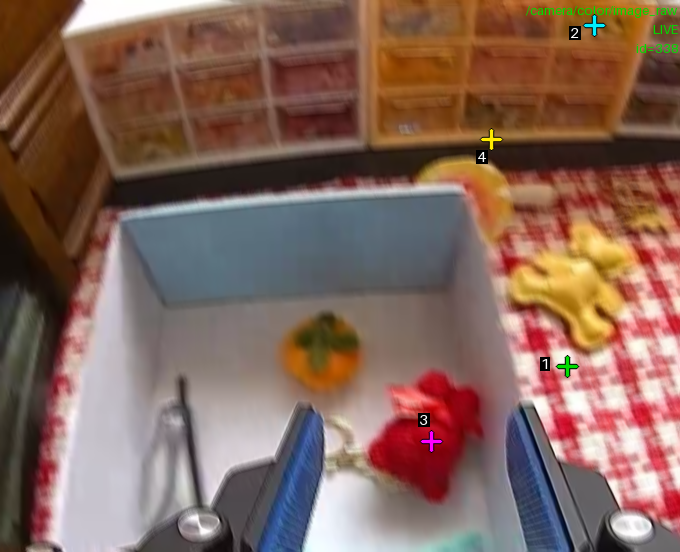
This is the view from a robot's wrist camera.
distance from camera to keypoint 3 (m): 0.206
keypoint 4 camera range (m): 0.361
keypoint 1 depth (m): 0.253
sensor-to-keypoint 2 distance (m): 0.293
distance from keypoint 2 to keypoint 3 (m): 0.268
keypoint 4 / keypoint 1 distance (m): 0.176
